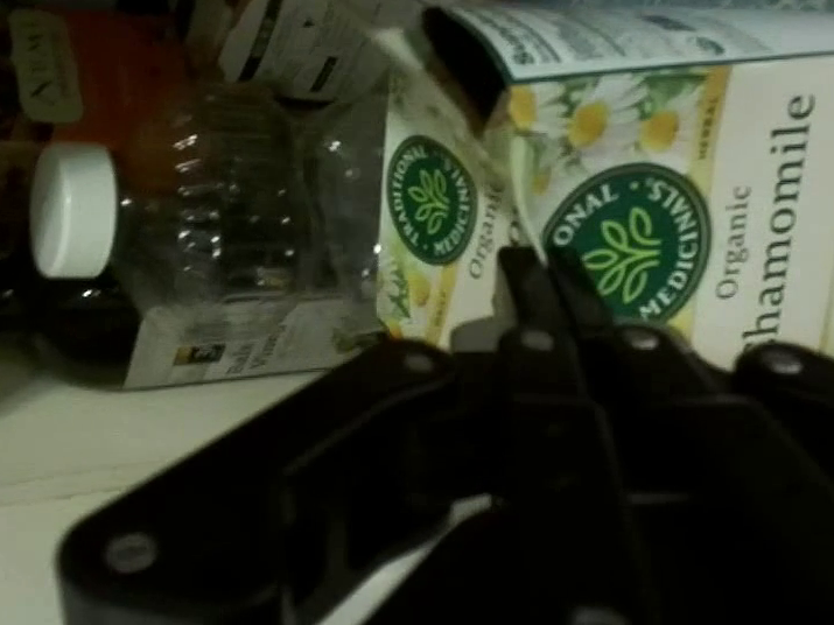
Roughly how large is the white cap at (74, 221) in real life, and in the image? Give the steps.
Physical span ≈ 4.0 cm
Opposite edges: (74, 142), (74, 279)
Span in the image = 279 − 142 = 137 px
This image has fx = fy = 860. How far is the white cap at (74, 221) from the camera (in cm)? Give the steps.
Depth = focal length × physical span / span in the image = 860 × 4.0 / 137 = 25.1 cm
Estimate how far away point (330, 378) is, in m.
0.117
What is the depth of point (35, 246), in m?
0.258
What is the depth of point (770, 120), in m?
0.178
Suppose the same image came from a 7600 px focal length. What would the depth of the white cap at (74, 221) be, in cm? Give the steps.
Depth = focal length × physical span / span in the image = 7600 × 4.0 / 137 = 221.9 cm
